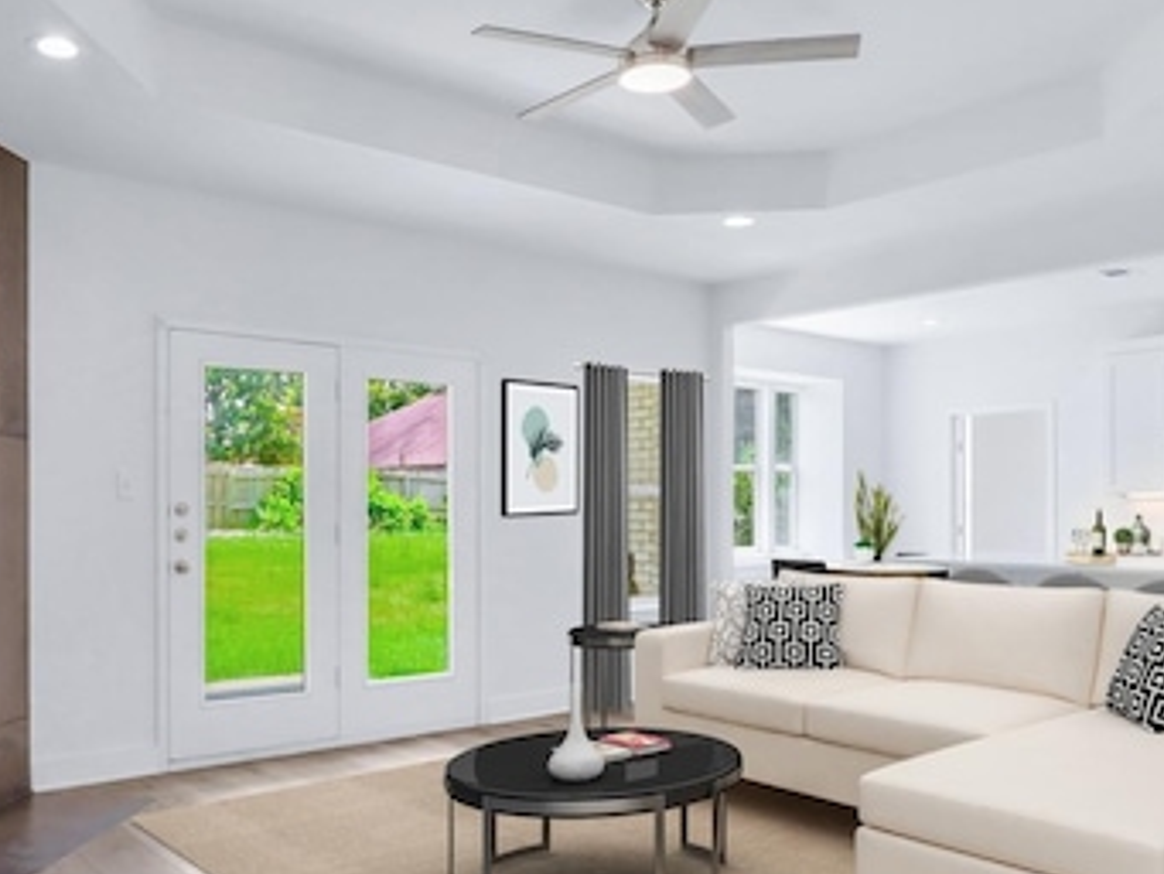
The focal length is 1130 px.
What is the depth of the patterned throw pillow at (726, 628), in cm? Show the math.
Endpoints: (733, 580), (721, 666)
Real span ≈ 37.3 cm
Span in the image = √((733 - 721)² + (666 - 580)²) = 87 px
Depth = focal length × real span / span in the image = 1130 × 37.3 / 87 = 484.5 cm
